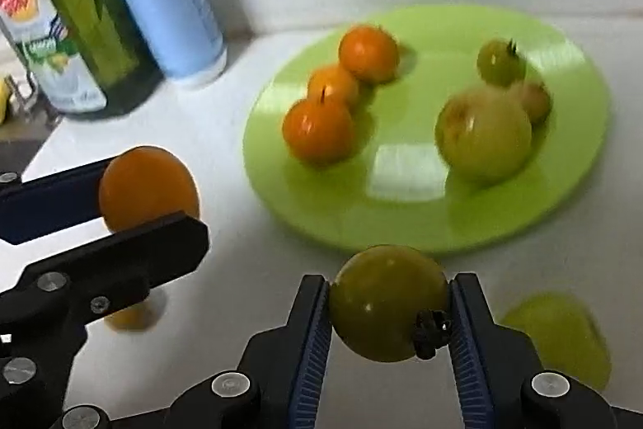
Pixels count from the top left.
Assuming they are the same real size, which would fill less of this camera's frame, the green tomato @ <502, 66> or the green lime-like fruit @ <382, 289>?
a: the green lime-like fruit
b: the green tomato
b
After applying np.flipud to the image, which would appear lower, the green tomato @ <502, 66> or the green lime-like fruit @ <382, 289>?
a: the green tomato
b: the green lime-like fruit
a
If the image is cropped to the columns between its right edge and the green tomato @ <502, 66>'s center, is the green lime-like fruit @ <382, 289>'s center inside the crop?
a: no
b: yes
a
To get the green tomato @ <502, 66> sharp after focusing on the green lime-like fruit @ <382, 289>, would the focus have to move closer in?
a: no
b: yes
a
Which vertical line of a 3x3 composition grid lies closer to the green tomato @ <502, 66>: left or right?
a: left
b: right
b
